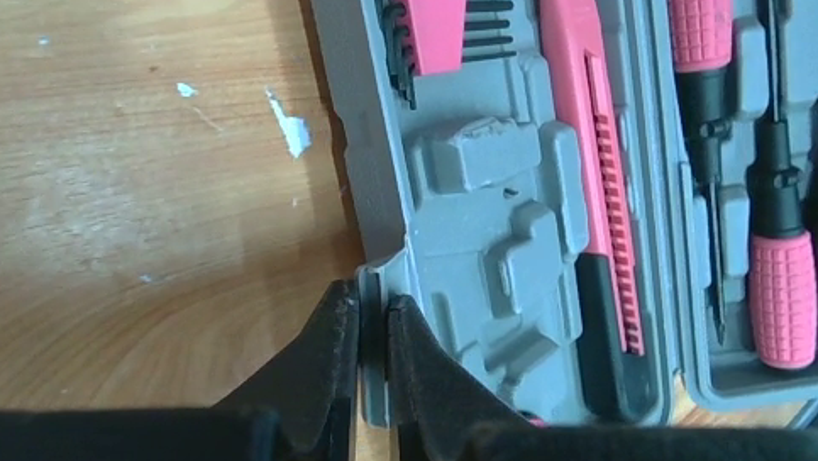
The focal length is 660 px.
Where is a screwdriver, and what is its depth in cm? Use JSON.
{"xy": [783, 302], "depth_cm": 24.4}
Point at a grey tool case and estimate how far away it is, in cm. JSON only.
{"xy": [466, 185], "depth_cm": 17.2}
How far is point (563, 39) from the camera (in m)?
0.204
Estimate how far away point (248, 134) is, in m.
0.149
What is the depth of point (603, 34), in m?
0.218
